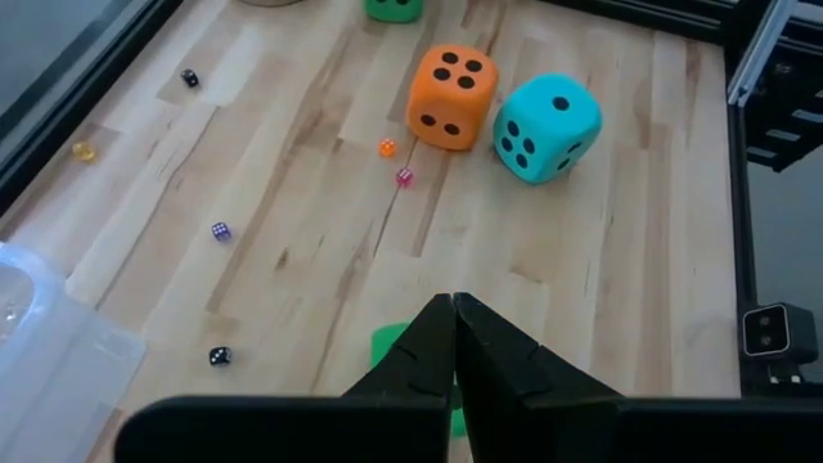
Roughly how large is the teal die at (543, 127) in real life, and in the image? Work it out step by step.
Physical span ≈ 10.7 cm
Opposite edges: (506, 164), (584, 87)
Span in pixels = √((584 − 506)² + (164 − 87)²) = 110 px
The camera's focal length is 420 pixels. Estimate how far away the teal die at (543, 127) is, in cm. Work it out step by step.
Distance from the camera = focal length × physical span / span in pixels = 420 × 10.7 / 110 = 40.9 cm
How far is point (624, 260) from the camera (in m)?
0.43
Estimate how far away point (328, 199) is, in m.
0.44
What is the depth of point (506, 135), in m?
0.44
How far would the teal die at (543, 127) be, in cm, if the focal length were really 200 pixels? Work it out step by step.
Distance from the camera = focal length × physical span / span in pixels = 200 × 10.7 / 110 = 19.5 cm
